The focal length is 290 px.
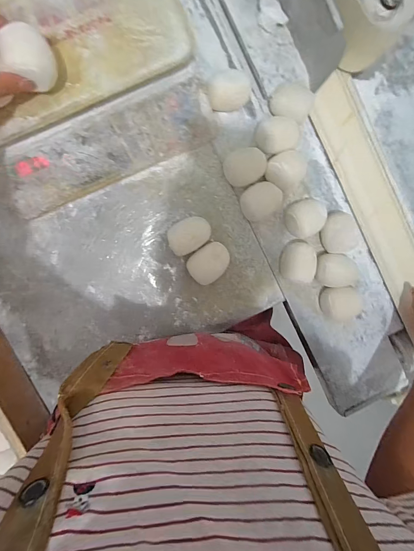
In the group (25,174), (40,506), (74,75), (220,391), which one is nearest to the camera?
(40,506)

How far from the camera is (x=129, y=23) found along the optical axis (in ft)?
1.087

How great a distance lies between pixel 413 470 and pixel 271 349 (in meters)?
0.239

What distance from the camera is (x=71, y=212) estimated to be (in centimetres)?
45.5

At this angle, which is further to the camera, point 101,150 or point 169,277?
point 169,277

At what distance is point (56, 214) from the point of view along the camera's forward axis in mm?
455

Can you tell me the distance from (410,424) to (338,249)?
0.259 meters

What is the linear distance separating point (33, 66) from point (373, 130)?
1.578 ft

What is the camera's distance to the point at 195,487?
22.6 cm

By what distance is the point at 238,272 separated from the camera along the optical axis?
1.563 ft

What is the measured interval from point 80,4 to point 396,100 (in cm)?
48.1

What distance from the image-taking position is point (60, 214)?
455mm

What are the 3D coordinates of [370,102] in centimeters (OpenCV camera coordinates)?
(26.7, -28.4, 45.2)

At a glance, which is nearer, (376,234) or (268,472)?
(268,472)

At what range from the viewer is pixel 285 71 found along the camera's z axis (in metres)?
0.429

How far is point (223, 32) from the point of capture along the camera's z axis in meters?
0.426

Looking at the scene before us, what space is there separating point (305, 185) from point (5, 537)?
509mm

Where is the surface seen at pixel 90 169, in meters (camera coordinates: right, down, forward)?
(-0.173, -0.157, 0.415)

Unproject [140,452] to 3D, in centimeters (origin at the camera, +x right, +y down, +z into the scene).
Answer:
(-5.6, 14.9, 24.9)

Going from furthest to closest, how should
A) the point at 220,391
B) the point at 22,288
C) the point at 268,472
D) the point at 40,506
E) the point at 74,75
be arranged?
the point at 22,288 → the point at 74,75 → the point at 220,391 → the point at 268,472 → the point at 40,506

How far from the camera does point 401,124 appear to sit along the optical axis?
461 mm

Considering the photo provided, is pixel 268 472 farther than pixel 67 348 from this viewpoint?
No

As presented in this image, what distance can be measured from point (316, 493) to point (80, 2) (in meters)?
0.554
